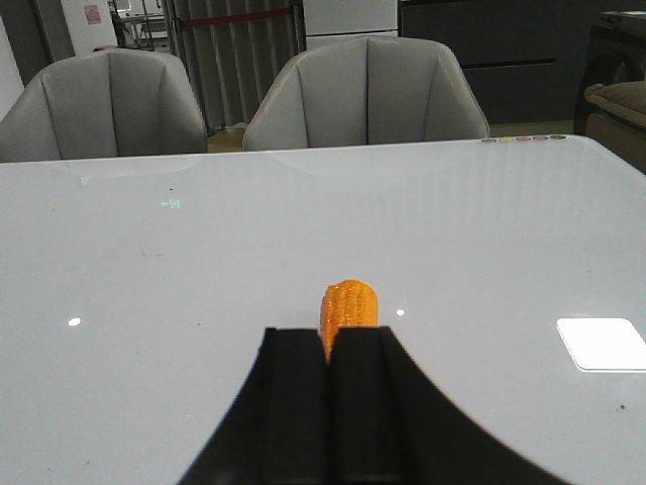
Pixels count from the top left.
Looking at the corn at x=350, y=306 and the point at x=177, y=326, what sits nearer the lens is the corn at x=350, y=306.
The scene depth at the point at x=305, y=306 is 46.1 cm.
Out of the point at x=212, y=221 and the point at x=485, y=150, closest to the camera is the point at x=212, y=221.
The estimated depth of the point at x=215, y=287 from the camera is 50.2 cm.
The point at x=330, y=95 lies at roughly 103.2 cm from the camera.
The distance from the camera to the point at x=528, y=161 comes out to 77.6 cm.
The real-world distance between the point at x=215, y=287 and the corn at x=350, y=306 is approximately 17.9 cm.
